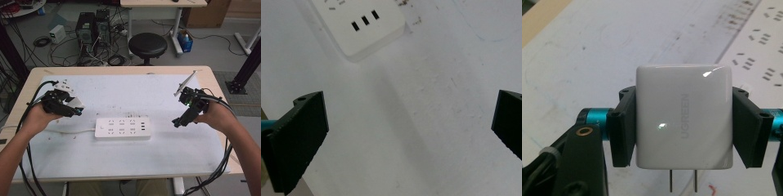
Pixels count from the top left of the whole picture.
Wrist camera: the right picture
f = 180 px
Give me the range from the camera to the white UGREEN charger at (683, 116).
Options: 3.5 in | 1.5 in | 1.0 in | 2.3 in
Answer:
3.5 in
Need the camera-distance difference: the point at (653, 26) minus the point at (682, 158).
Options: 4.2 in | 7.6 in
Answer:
7.6 in
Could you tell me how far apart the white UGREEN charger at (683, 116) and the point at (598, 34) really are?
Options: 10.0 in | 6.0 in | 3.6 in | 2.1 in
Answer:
10.0 in
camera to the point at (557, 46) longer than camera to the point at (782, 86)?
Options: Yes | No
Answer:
Yes
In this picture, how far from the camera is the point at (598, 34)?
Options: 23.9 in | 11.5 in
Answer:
11.5 in
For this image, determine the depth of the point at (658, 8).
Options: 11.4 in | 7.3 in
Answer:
11.4 in
